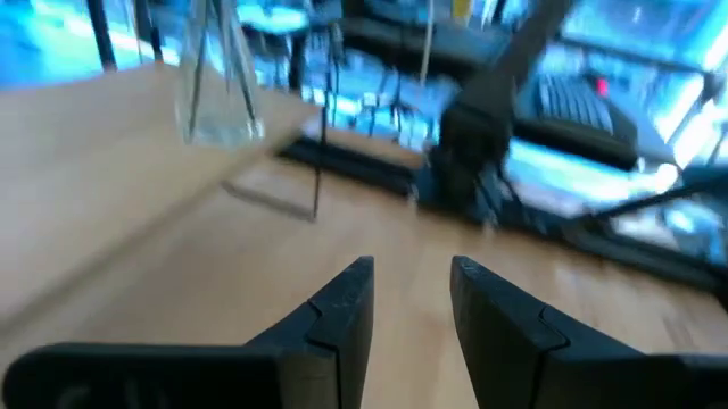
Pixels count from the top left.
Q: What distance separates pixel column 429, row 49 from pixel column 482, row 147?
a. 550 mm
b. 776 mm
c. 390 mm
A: c
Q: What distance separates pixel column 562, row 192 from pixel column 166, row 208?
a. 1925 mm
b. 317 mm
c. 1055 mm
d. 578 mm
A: d
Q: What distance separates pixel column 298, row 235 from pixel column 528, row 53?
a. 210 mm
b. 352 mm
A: b
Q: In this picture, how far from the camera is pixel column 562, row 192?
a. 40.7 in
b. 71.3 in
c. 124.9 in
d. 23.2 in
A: d
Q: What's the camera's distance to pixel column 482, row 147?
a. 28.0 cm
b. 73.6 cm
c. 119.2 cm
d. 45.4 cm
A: d
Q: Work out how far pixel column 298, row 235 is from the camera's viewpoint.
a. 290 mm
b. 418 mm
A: b
